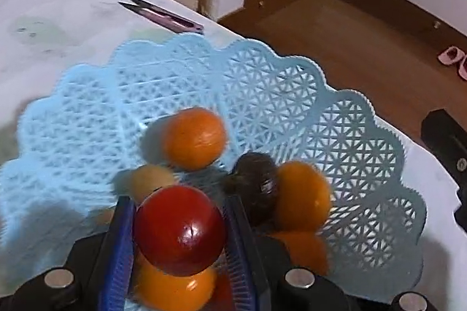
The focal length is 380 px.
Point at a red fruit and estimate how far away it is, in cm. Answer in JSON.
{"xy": [181, 235], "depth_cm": 10.6}
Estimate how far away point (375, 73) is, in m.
1.658
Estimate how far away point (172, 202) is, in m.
0.112
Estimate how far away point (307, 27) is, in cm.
187.1
